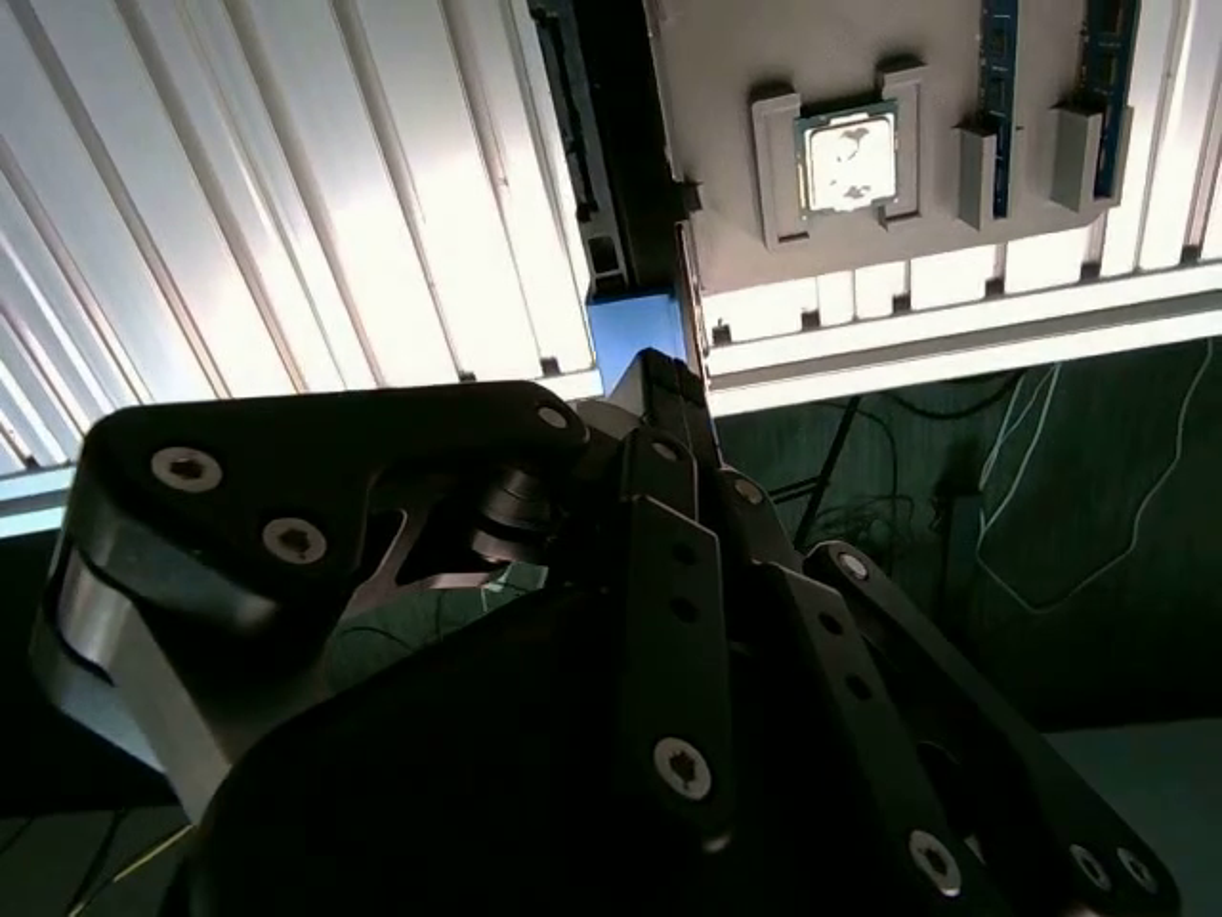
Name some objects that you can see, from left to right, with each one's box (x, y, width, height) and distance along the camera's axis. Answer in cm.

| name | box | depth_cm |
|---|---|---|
| silver CPU chip | [802, 113, 95, 99] | 28.2 |
| blue RAM module | [980, 0, 38, 218] | 27.5 |
| blue RAM module | [1079, 0, 61, 199] | 25.5 |

